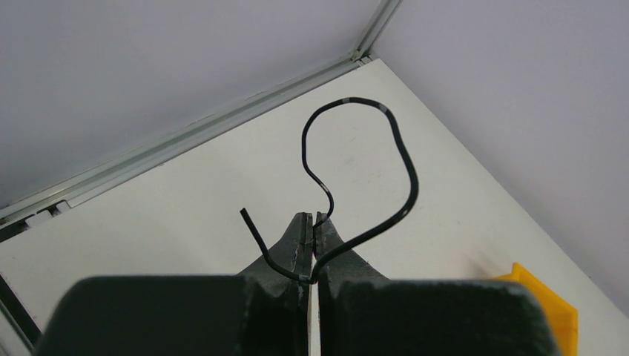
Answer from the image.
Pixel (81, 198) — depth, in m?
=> I'd estimate 0.379 m.
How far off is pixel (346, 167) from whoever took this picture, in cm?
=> It's roughly 53.0 cm from the lens.
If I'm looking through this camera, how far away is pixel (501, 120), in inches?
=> Approximately 24.8 in.
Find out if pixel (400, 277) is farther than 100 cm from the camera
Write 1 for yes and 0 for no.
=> 0
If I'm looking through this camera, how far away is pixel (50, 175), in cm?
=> I'd estimate 37.8 cm.
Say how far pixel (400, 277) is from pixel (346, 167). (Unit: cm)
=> Around 18.8 cm.
